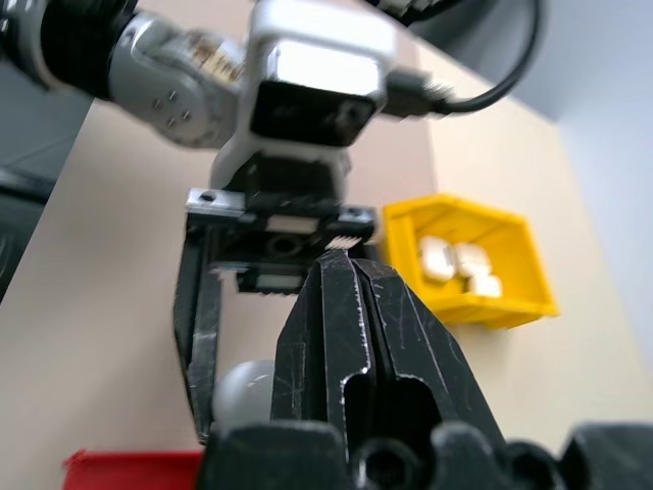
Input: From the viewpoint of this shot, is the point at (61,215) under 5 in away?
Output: No.
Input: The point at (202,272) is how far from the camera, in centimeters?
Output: Approximately 14.4 cm.
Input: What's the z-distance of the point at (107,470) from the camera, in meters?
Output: Approximately 0.228 m.
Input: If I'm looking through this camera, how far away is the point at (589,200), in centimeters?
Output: Approximately 73.1 cm.
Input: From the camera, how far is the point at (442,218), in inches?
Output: Approximately 16.2 in.
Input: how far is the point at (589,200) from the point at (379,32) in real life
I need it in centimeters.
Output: Approximately 77.0 cm.
